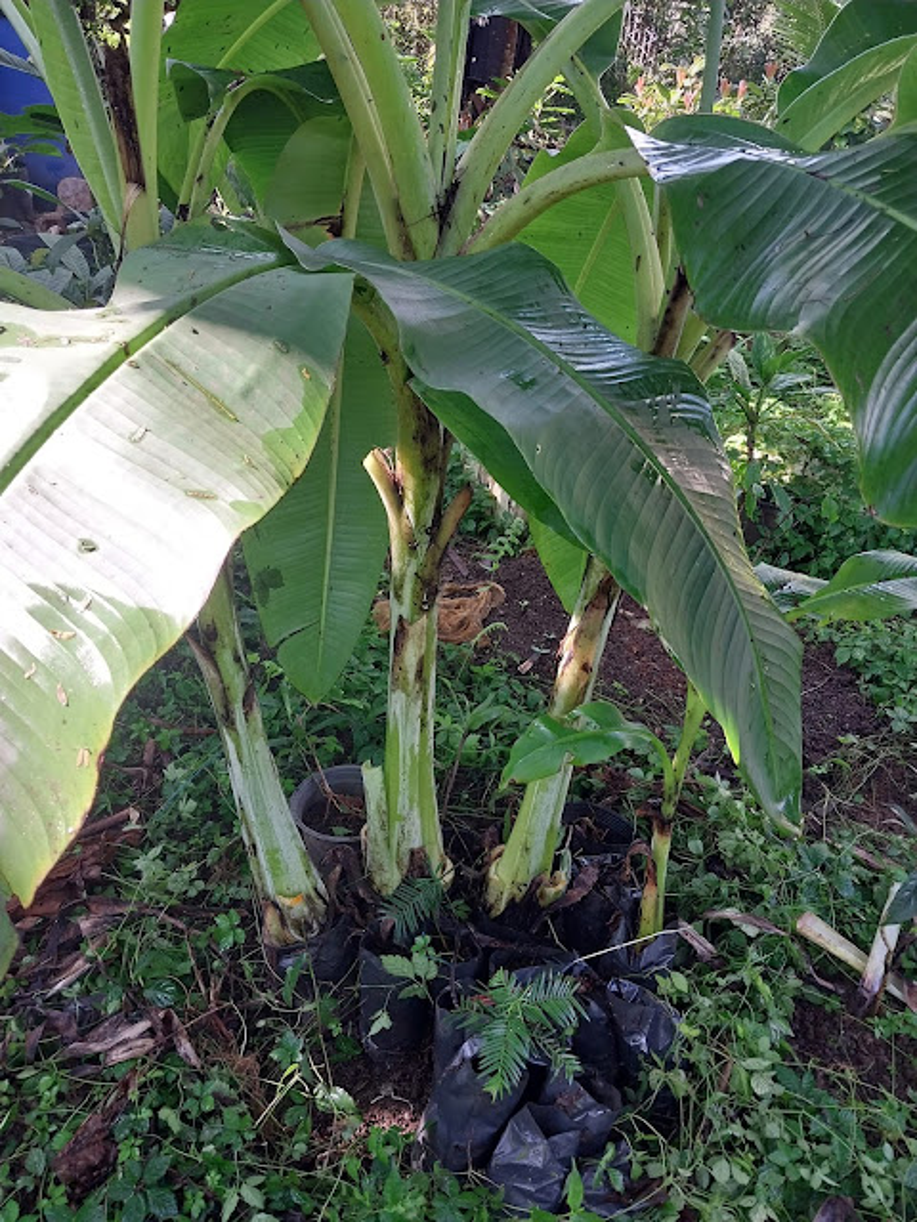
width of the banana plant seen at (597, 747): 1.0ft
the black plastic planting bag seen at (465, 1114) breadth: 0.3ft
camera depth of the banana plant seen at (597, 747): 4.3ft
depth to the black plastic planting bag seen at (465, 1114): 4.5ft
